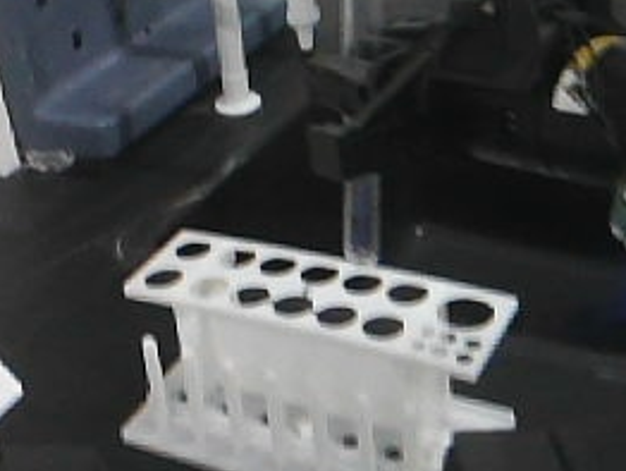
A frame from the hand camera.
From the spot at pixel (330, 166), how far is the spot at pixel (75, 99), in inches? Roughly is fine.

25in

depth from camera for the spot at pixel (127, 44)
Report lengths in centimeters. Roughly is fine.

113cm

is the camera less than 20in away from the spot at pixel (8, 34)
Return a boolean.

False

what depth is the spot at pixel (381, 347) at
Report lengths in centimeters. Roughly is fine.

62cm

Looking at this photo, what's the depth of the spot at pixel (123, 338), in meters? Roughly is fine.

0.81m

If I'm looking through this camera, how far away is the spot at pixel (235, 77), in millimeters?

1081mm

